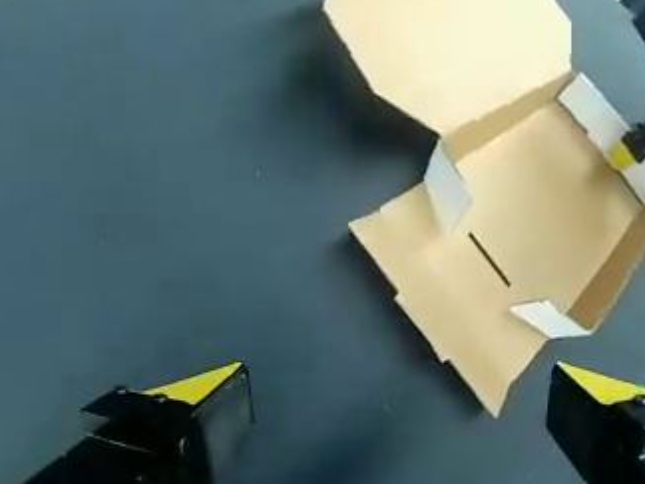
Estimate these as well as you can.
Operator: Out of point column 48, row 351 and point column 642, row 381, which one is the farther away?
A: point column 642, row 381 B: point column 48, row 351
Robot: A
Operator: depth from camera for point column 458, row 198
A: 0.515 metres B: 0.114 metres C: 0.242 metres D: 1.095 metres
Robot: C
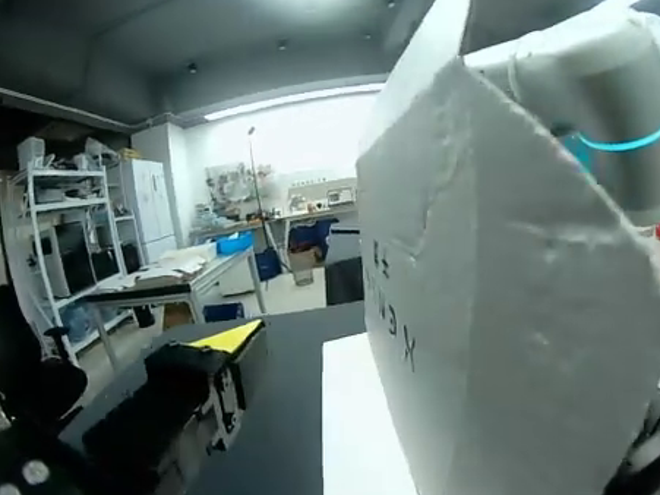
Operator: Out of point column 199, row 38 and point column 321, row 135, which one is the farther away?
A: point column 321, row 135 B: point column 199, row 38
Robot: A
Operator: depth from camera for point column 275, row 422
A: 0.351 metres B: 0.647 metres
Robot: A
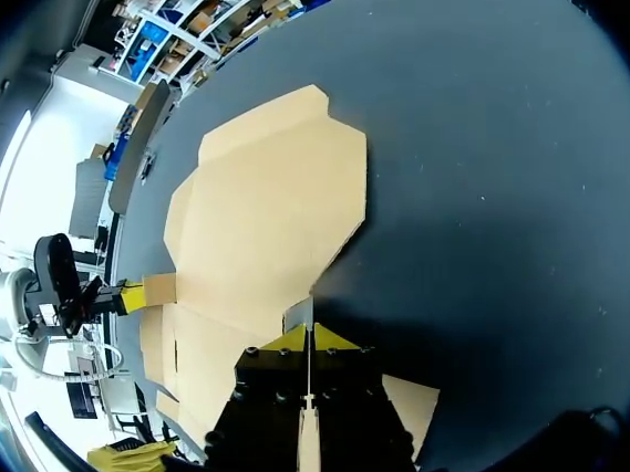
Operator: Out of point column 293, row 56 and point column 338, row 244, which one is the farther away?
A: point column 338, row 244 B: point column 293, row 56
Robot: B
Operator: depth from camera for point column 239, row 268
A: 0.842 metres B: 0.086 metres C: 0.393 metres D: 0.184 metres
Robot: D
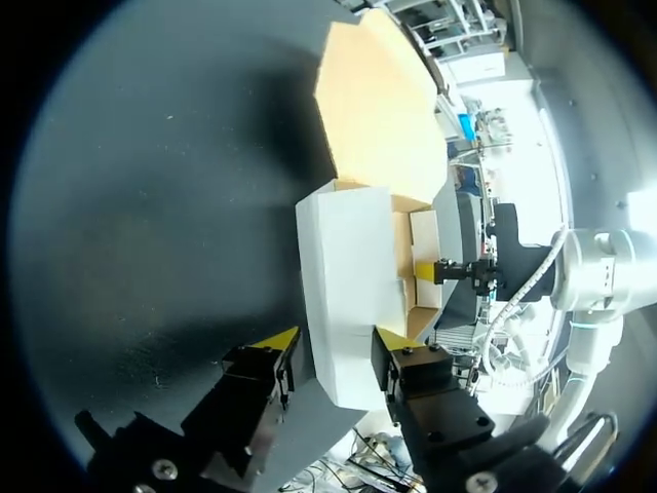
Operator: Out of point column 209, row 236 and point column 475, row 164, which one is the farther away?
A: point column 209, row 236 B: point column 475, row 164
Robot: B
Operator: depth from camera for point column 515, row 238
A: 0.104 metres B: 0.311 metres C: 0.180 metres
Robot: C
